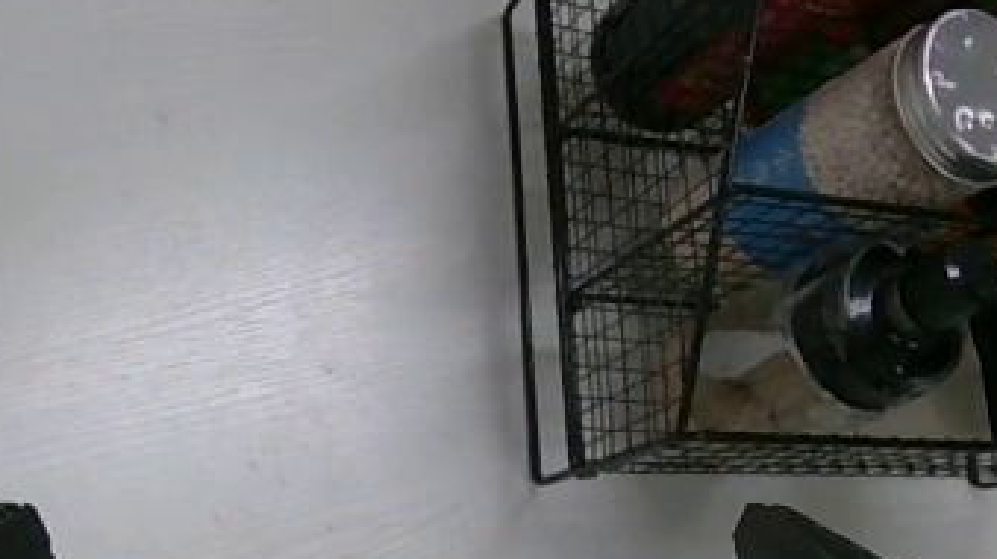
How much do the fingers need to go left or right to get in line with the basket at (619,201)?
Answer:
0.091 m right
